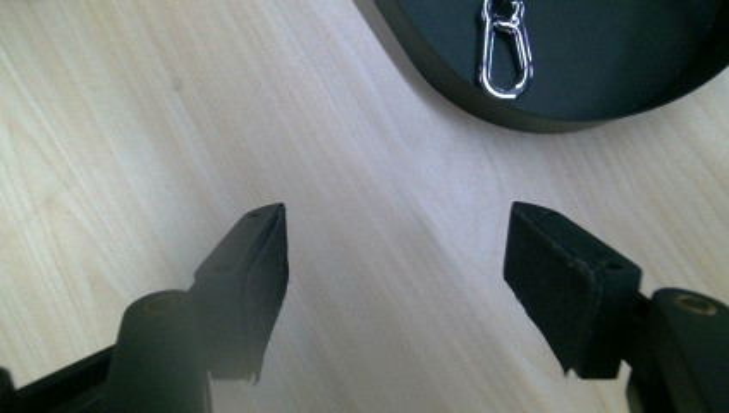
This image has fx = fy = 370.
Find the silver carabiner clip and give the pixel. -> (x=504, y=54)
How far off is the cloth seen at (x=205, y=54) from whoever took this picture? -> I can't tell, because I don't see any cloth.
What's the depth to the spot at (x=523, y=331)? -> Roughly 6.8 inches.
